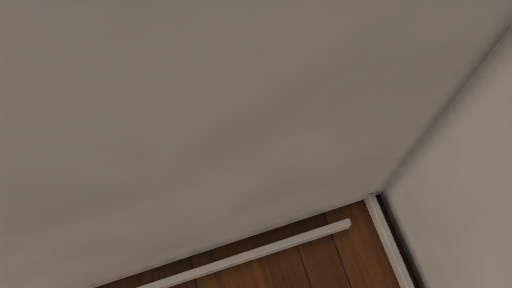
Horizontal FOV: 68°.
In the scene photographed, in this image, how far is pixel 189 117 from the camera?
1.545ft

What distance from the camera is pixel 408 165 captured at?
1035mm

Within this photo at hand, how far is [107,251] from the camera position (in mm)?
975

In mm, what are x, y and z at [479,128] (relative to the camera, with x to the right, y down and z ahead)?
(380, -26, 651)

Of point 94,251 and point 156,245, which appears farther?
point 156,245

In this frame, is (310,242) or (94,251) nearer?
(94,251)

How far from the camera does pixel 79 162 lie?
0.492 metres

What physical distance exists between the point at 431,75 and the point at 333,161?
1.032ft

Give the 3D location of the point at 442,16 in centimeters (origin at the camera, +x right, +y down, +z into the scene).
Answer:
(21.0, -14.4, 43.2)

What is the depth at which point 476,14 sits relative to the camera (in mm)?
450

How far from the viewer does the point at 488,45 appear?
537 mm

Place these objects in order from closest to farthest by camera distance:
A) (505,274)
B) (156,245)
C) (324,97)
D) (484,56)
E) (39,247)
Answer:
(324,97) → (484,56) → (505,274) → (39,247) → (156,245)

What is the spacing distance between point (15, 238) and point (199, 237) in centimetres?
55.5

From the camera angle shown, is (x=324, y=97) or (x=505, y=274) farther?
(x=505, y=274)

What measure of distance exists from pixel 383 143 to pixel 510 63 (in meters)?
0.327

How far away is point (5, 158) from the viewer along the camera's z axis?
16.98 inches

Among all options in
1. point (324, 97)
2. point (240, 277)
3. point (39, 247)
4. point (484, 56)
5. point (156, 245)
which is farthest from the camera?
point (240, 277)

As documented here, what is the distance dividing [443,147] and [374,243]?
2.161 feet

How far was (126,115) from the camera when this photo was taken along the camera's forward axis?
1.393 ft

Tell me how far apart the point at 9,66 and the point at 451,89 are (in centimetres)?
63.2

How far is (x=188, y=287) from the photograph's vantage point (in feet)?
4.556

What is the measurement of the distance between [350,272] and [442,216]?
512 mm

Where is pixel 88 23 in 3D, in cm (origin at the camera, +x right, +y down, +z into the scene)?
(-12.8, -9.2, 29.2)
